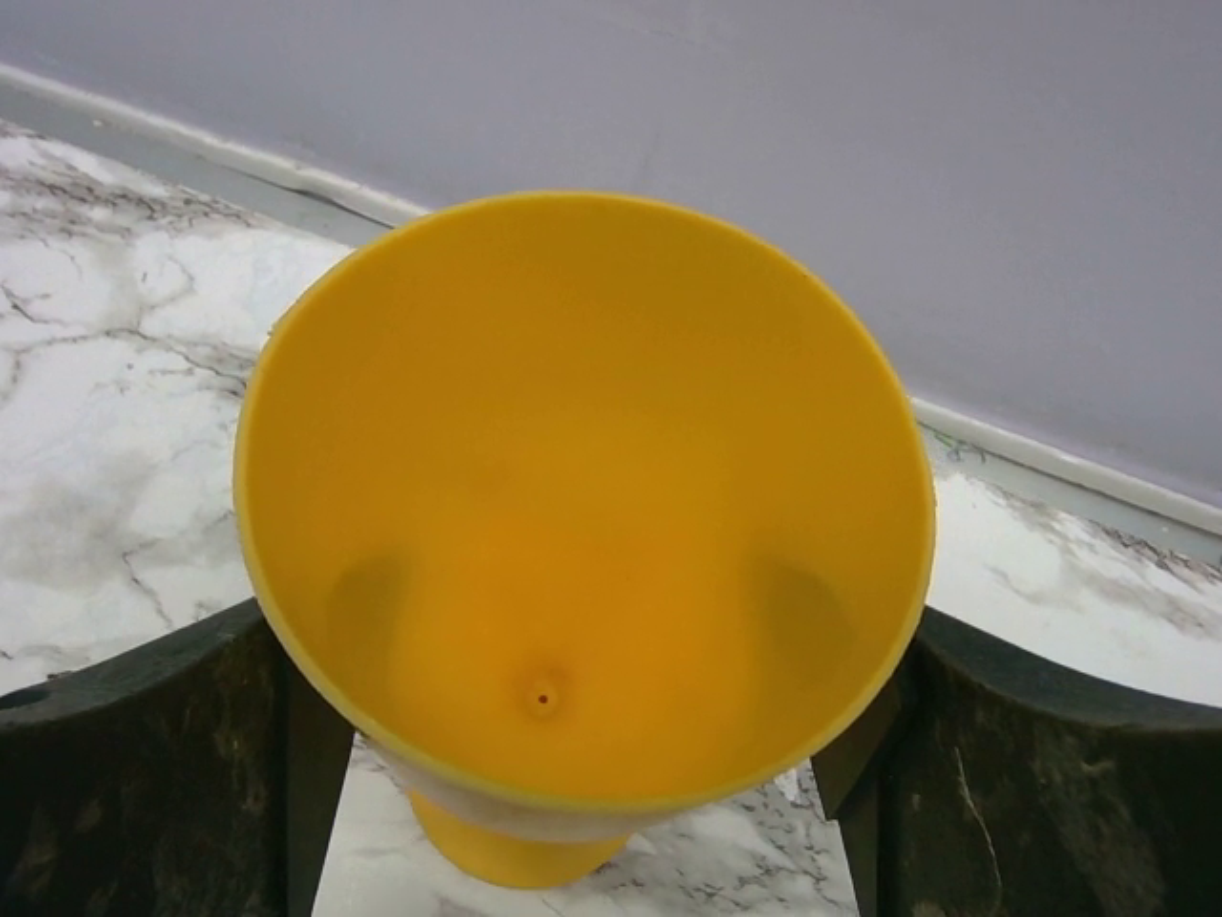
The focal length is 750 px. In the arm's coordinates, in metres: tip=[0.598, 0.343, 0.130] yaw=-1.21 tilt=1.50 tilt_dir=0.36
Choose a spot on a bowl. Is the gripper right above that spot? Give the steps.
Bowl: at (575, 518)
Where the gripper would land: (579, 557)
Gap right in the image ~ -0.001 m
Gap up in the image ~ 0.005 m
Image right, in the arm's axes = (cos(yaw), sin(yaw)) = (cos(-1.21), sin(-1.21)) = (0.353, -0.936)
Image up, in the arm's axes = (-sin(yaw), cos(yaw)) = (0.936, 0.353)
Move = gap right * image right + gap up * image up = -0.001 * (0.353, -0.936) + 0.005 * (0.936, 0.353) = (0.004, 0.003) m
New position = tip + move = (0.598, 0.343) + (0.004, 0.003) = (0.602, 0.346) m
Length of the move = sqrt(0.004**2 + 0.003**2) = 0.005 m
Lined up (within 0.02 m)? 0.005 < 0.02, so yes
